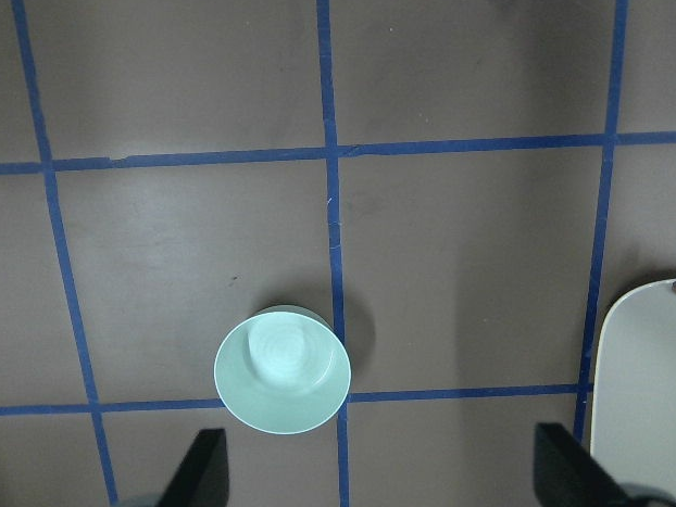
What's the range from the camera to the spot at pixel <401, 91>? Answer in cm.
41.9 cm.
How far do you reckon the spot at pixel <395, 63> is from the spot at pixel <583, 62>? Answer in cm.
15.4 cm.
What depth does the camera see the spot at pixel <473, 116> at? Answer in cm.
42.4 cm.
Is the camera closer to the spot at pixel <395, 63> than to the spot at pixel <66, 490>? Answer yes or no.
Yes.
